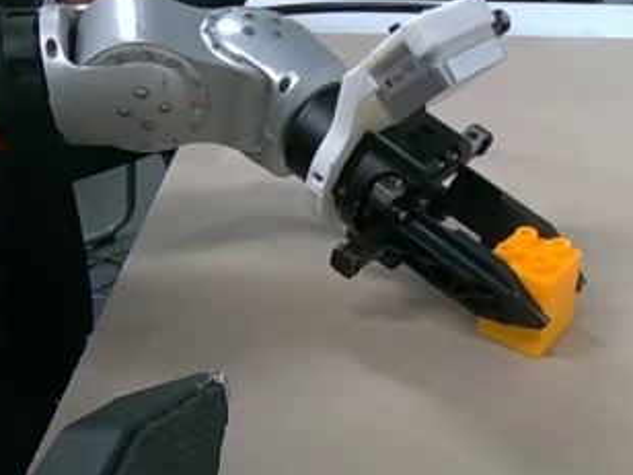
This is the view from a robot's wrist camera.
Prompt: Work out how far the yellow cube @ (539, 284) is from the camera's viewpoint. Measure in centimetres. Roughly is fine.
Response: 31 centimetres

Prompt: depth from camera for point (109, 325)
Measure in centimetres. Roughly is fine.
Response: 35 centimetres

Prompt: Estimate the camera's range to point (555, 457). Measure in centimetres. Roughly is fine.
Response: 27 centimetres

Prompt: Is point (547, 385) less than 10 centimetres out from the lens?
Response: No

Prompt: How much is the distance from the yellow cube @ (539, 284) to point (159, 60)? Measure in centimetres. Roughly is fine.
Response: 18 centimetres

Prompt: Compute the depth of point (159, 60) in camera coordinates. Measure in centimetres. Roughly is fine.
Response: 35 centimetres

